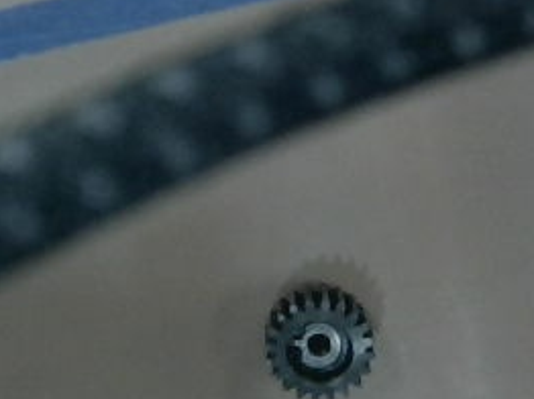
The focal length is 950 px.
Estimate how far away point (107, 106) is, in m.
0.19
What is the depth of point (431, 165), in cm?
19.0
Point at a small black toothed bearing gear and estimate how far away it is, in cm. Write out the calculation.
Pixel: (318, 326)
Endpoints: (300, 287), (336, 394)
Apparent size = √((336 − 300)² + (394 − 287)²) = 113 px
True size ≈ 2.2 cm
Depth = focal length × true size ÷ apparent size = 950 × 2.2 ÷ 113 = 18.5 cm
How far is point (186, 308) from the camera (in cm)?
19.5
